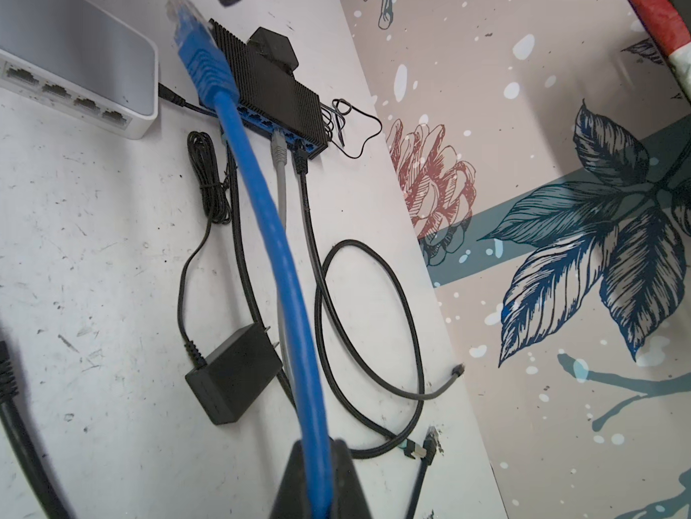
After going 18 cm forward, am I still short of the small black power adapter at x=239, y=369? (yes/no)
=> No.
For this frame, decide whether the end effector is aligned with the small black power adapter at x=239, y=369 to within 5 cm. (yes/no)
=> No.
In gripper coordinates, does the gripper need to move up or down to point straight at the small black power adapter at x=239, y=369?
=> Down.
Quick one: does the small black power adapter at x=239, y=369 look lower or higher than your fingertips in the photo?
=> Higher.
